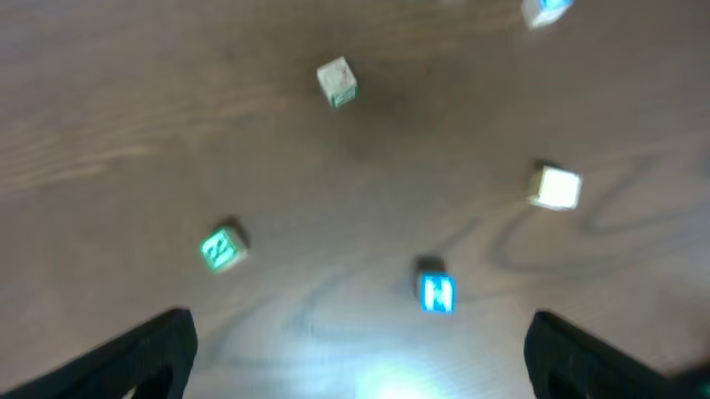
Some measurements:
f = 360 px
How wide is the green-faced cube seen at (336,78), for grasping purposes? Roughly is fine.
3 cm
camera to the green-faced cube seen at (336,78) distance pls
Roughly is fine.
35 cm
